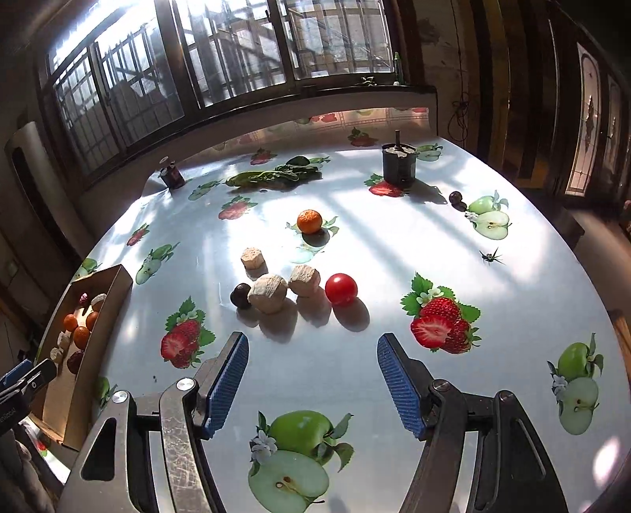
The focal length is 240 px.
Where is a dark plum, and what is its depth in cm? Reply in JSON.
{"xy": [240, 295], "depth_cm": 23.5}
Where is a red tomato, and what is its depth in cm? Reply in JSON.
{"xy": [340, 289], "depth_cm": 21.5}
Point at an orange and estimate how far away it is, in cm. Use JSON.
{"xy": [310, 220], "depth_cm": 30.0}
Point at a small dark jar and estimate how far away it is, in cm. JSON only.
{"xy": [172, 175], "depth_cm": 59.2}
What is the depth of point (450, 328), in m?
0.186
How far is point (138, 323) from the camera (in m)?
0.258
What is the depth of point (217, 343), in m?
0.222
